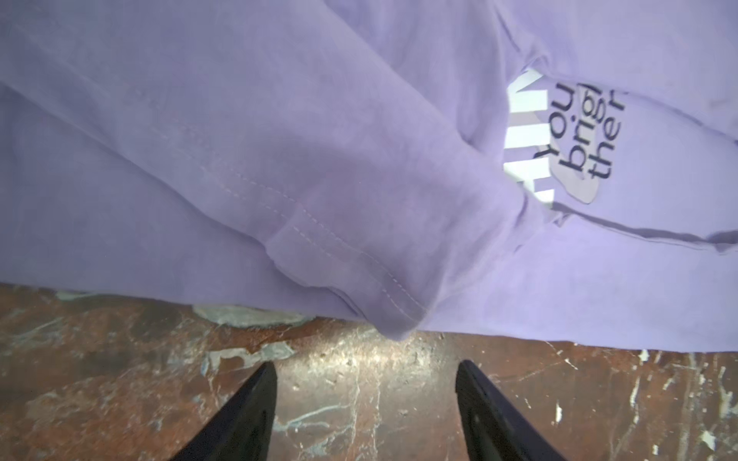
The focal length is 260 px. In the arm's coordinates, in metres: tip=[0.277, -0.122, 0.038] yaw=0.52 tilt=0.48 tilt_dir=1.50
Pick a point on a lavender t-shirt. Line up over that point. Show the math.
Lavender t-shirt: pixel (280, 160)
Spot straight below the gripper: (351, 349)
Error right in the image ≈ -0.028 m
Error up in the image ≈ 0.074 m
Image right, in the arm's axes = (cos(yaw), sin(yaw)) = (cos(0.52), sin(0.52)) = (0.868, 0.497)
Image up, in the arm's axes = (-sin(yaw), cos(yaw)) = (-0.497, 0.868)
Move = error right × image right + error up × image up = -0.028 × (0.868, 0.497) + 0.074 × (-0.497, 0.868) = (-0.061, 0.050) m
New position = tip + move = (0.277, -0.122) + (-0.061, 0.050) = (0.216, -0.072) m
Distance to move = √((-0.061)² + 0.050²) = 0.079 m
Lined up already (within 0.02 m)? 0.079 ≥ 0.02, so no
